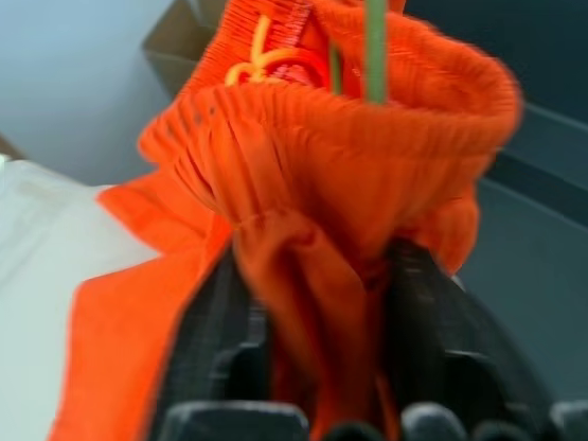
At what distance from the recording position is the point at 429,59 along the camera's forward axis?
74 mm

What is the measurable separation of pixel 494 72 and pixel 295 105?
0.112 feet

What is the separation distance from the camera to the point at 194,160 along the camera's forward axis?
0.245 feet

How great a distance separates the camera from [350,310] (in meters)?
0.07

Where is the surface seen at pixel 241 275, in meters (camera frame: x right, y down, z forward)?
(-0.008, 0.009, 0.066)

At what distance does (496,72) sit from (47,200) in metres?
0.40

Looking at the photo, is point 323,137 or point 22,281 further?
point 22,281

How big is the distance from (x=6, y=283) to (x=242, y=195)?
34.9 cm

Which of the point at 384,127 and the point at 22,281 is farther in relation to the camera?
the point at 22,281

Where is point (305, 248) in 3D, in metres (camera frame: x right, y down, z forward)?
(0.002, 0.004, 0.066)

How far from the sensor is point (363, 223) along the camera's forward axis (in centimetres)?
6.9

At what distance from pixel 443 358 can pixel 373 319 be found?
0.049 ft

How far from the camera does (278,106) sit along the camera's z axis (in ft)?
0.21

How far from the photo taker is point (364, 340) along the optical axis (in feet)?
0.23

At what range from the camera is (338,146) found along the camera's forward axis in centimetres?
6.4

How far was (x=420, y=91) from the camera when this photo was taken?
2.94 inches
